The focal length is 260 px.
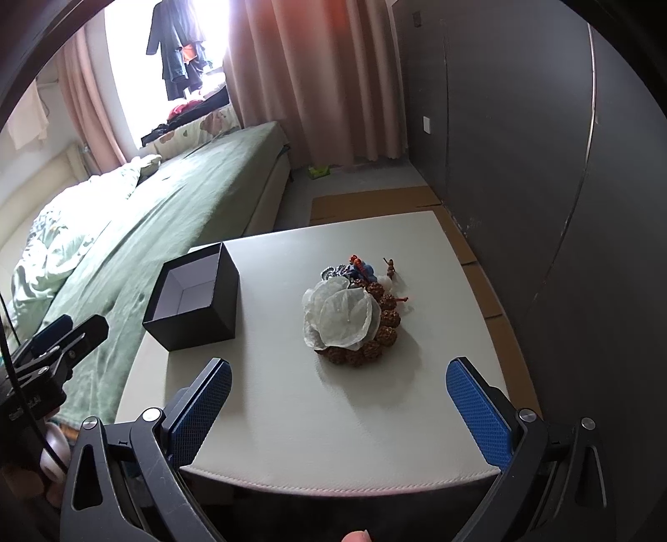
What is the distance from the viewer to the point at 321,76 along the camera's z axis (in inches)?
43.50

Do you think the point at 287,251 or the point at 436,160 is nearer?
the point at 287,251

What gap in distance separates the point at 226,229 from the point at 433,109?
3.425ft

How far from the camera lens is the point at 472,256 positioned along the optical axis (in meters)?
0.880

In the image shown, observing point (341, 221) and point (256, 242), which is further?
point (341, 221)

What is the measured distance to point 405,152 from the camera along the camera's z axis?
1555mm

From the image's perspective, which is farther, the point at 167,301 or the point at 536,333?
the point at 536,333

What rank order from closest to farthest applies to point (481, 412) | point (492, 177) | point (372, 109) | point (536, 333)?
1. point (481, 412)
2. point (536, 333)
3. point (492, 177)
4. point (372, 109)

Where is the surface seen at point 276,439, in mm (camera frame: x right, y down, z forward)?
(-52, 130, 188)

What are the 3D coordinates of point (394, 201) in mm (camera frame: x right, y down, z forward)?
(288, -429, 1230)

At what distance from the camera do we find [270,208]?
3.406 feet

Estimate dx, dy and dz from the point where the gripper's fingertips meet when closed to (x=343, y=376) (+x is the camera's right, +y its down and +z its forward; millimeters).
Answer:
(5, 44, 95)

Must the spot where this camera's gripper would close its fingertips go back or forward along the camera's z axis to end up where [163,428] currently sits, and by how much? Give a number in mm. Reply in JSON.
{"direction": "back", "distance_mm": 71}

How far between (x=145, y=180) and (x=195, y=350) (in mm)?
1581

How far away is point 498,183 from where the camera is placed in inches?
24.26

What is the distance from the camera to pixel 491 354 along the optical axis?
0.663ft

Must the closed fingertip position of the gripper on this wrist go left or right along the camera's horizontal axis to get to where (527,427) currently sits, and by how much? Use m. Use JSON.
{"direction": "right", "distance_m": 0.057}

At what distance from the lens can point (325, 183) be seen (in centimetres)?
149.7

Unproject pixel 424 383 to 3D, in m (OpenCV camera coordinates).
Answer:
(0.075, 0.084, 0.203)

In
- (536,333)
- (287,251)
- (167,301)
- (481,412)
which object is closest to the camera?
(481,412)

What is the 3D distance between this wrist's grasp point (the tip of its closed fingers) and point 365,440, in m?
0.102

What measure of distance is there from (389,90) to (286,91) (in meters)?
0.616

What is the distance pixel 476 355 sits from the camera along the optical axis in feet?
0.676

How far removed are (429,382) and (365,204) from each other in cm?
115.4

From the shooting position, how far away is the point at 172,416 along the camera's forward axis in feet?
0.209

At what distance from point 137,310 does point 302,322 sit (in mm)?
301

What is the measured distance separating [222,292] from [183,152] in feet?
5.933
